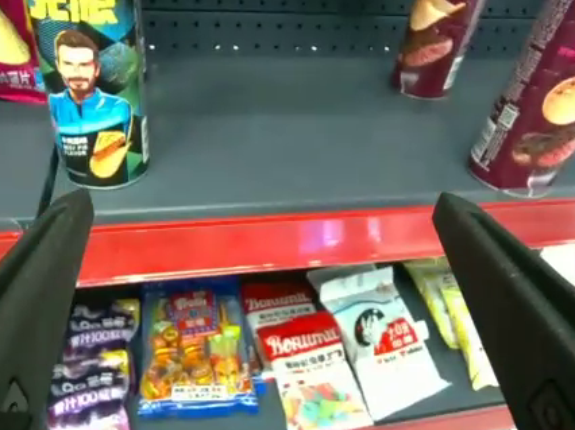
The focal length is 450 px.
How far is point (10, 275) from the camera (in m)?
0.096
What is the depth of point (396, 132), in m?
0.419
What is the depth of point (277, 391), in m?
0.648
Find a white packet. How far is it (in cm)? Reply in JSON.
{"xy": [400, 379], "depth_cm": 66.8}
